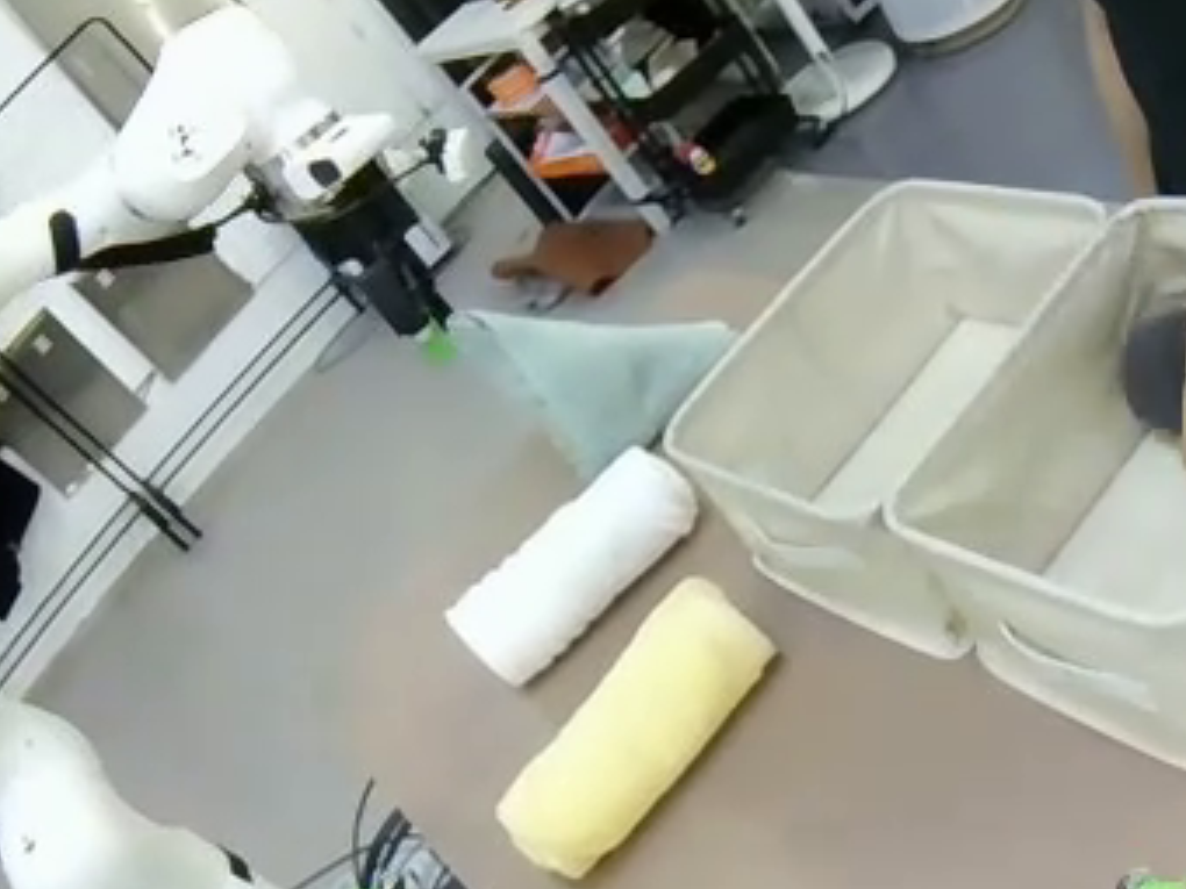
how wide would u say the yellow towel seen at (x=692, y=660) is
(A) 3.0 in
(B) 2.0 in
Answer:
A
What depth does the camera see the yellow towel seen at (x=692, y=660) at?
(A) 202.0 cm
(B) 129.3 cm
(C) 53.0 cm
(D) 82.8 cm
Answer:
D
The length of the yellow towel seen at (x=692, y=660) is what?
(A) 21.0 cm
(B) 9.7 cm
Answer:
A
